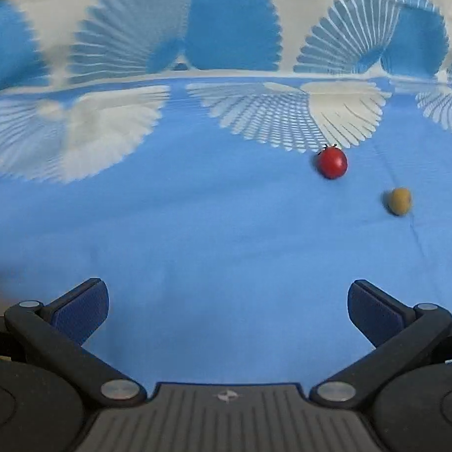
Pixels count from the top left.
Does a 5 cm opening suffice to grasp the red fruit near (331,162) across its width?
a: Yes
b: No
a
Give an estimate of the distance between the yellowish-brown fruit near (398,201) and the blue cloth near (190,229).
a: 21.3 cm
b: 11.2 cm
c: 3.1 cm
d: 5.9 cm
a
